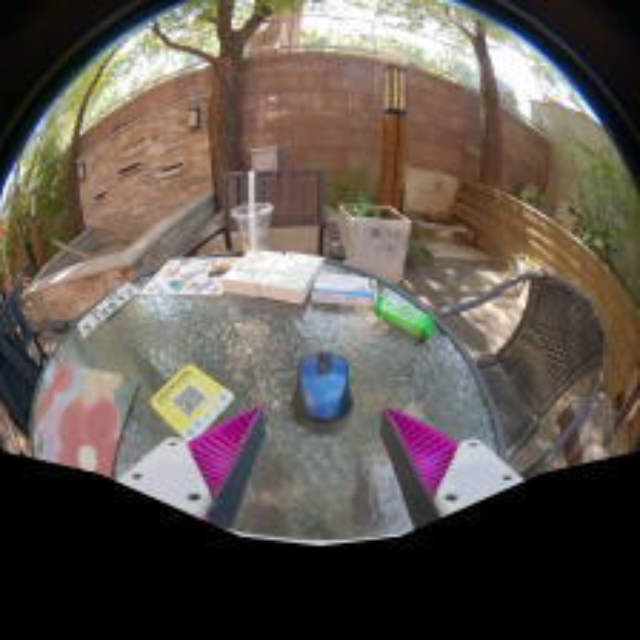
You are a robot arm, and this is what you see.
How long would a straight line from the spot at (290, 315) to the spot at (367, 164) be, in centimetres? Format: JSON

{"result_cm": 319.8}

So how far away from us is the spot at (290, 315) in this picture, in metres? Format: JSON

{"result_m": 0.378}

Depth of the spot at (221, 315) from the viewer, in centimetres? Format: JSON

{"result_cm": 37.5}

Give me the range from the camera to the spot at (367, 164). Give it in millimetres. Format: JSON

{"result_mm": 2772}

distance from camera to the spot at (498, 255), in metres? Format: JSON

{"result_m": 2.256}

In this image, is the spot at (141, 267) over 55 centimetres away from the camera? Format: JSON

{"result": true}

